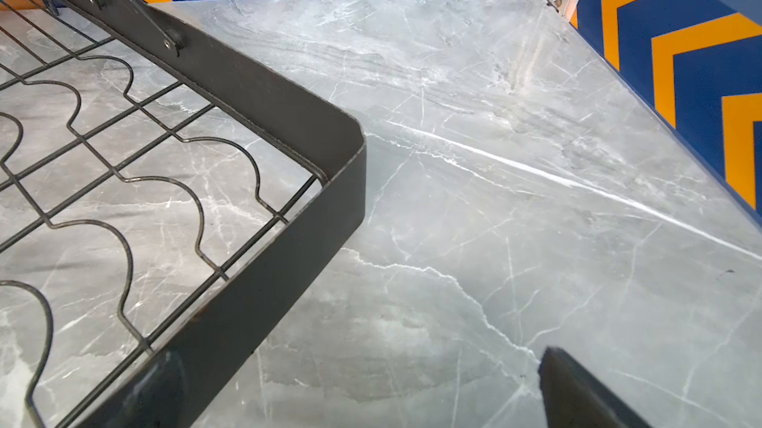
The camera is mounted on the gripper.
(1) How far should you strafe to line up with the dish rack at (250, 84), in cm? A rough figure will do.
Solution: The left-right offset of the dish rack at (250, 84) with respect to the end effector is 6 cm left.
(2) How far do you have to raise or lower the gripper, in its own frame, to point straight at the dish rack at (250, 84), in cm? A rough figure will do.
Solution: The TCP, moving up or down in the end effector's frame to center on the dish rack at (250, 84), needs to go 4 cm up.
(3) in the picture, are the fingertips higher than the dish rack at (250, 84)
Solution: No.
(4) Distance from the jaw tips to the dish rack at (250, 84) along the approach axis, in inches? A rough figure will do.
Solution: Along the gripper's pointing direction, the dish rack at (250, 84) lies ahead of the fingertips by 5 in.
